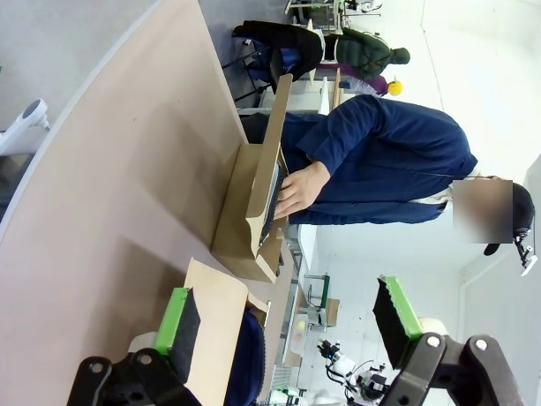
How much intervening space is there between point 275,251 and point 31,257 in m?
0.563

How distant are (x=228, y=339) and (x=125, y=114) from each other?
330mm

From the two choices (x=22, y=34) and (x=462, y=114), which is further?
(x=462, y=114)

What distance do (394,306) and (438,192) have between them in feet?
2.828

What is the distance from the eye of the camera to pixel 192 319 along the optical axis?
12.3cm

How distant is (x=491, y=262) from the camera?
9.826ft

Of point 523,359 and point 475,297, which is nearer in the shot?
point 523,359

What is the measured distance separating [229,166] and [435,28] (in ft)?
12.340

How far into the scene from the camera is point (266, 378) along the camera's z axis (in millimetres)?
1046

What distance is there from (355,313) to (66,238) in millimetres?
3834

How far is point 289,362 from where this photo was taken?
224.1cm

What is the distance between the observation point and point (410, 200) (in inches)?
34.24

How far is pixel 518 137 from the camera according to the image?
2622mm

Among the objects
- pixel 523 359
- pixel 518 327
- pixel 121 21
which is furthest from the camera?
pixel 518 327

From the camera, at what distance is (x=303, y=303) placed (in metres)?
2.462

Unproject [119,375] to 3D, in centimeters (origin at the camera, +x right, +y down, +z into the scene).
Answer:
(-4.9, 5.5, 8.4)

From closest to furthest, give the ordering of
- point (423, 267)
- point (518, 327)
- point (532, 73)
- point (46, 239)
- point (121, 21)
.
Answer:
point (46, 239) → point (121, 21) → point (518, 327) → point (532, 73) → point (423, 267)

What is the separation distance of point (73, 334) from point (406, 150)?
83.1 cm

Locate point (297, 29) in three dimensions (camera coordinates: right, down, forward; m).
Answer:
(0.187, -1.193, 1.978)

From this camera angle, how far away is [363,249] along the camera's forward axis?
3.821 m

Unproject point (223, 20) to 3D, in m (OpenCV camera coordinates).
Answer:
(-0.326, -1.273, 1.973)

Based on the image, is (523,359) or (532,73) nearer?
(523,359)

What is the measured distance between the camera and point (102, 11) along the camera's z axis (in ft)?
3.175
